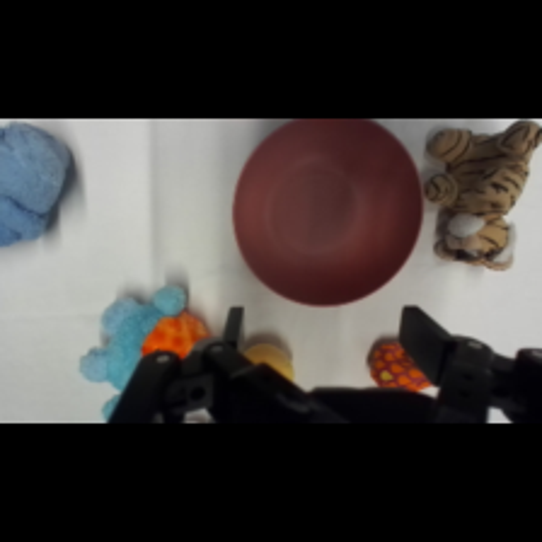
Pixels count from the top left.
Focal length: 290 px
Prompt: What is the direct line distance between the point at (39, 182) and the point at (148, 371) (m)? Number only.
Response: 0.270

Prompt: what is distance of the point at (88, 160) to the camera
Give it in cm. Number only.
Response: 31.7

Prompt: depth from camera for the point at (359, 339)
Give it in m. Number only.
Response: 0.361

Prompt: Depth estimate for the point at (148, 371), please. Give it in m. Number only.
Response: 0.095

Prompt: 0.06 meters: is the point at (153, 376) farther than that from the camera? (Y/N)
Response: Y

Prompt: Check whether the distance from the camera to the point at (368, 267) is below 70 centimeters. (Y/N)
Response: Y

